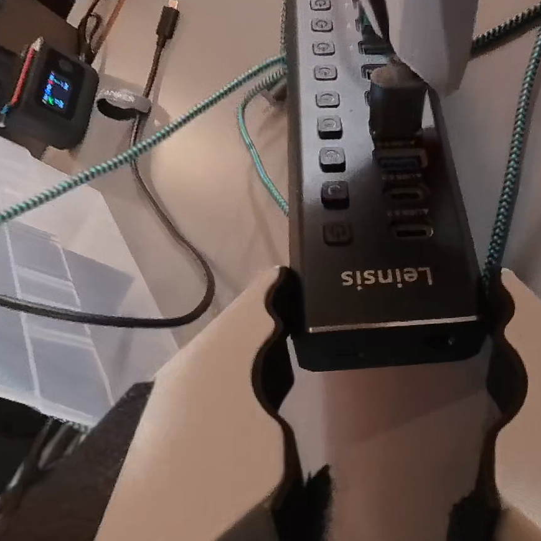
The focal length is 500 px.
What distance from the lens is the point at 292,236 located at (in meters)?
0.15

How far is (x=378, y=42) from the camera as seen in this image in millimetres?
183

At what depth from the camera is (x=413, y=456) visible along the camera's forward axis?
0.15 m

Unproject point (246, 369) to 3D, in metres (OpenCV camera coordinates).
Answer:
(-0.003, 0.019, 0.096)

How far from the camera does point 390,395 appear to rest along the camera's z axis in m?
0.17

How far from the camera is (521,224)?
14.9 cm

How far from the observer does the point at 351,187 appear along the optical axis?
0.15m

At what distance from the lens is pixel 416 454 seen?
0.15 meters

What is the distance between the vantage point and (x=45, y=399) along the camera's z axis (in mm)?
183

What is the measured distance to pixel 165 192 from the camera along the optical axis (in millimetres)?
355
